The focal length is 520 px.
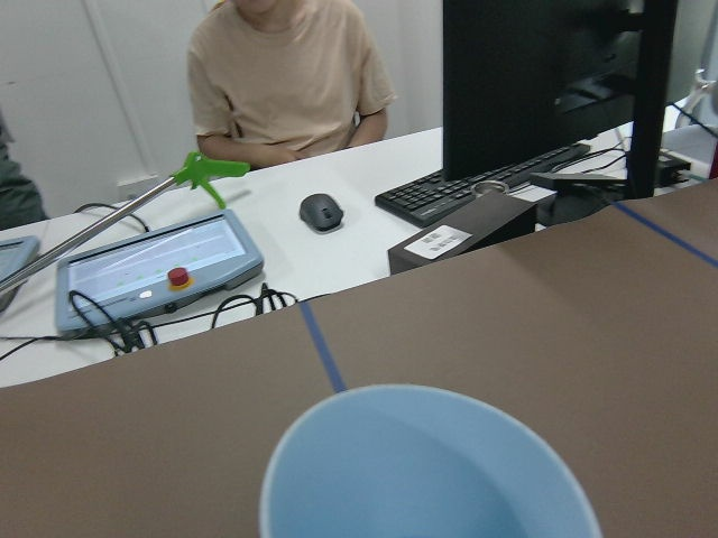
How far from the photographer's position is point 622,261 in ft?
1.824

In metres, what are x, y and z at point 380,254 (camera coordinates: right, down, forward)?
(0.034, -0.019, 0.824)

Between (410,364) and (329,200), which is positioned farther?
(329,200)

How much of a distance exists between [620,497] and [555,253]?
30.5 cm

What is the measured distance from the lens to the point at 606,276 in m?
0.535

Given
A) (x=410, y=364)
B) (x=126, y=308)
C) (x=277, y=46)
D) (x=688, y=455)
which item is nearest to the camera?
(x=688, y=455)

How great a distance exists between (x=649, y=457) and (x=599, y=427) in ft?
0.118

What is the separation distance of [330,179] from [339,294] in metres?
0.589

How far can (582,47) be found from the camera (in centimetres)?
69.3

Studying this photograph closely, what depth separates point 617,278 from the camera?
0.531 meters

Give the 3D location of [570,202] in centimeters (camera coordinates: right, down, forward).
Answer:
(32.2, -9.9, 79.0)

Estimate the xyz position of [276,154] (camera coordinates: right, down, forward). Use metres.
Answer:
(-0.219, -0.299, 1.369)

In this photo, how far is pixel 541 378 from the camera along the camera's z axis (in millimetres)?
424

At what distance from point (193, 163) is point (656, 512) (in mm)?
882

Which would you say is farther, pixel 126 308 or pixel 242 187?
pixel 242 187

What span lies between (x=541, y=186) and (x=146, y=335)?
66.4cm

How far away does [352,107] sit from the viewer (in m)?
1.456

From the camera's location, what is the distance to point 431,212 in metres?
0.882

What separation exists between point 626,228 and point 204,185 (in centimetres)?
72.2

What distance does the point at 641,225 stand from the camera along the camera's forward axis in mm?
614

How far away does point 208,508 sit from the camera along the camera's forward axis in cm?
35.6

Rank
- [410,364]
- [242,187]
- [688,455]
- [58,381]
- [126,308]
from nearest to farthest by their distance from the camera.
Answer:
[688,455] → [410,364] → [58,381] → [126,308] → [242,187]
